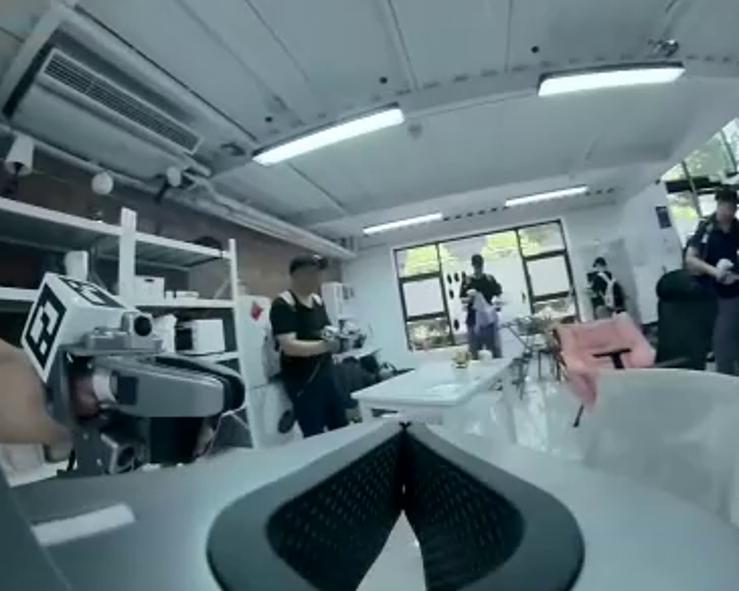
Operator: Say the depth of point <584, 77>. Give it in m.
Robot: about 1.47 m
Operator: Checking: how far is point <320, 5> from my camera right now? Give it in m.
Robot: about 1.34 m
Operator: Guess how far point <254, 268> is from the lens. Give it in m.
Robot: about 4.00 m
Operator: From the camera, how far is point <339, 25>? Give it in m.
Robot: about 1.50 m
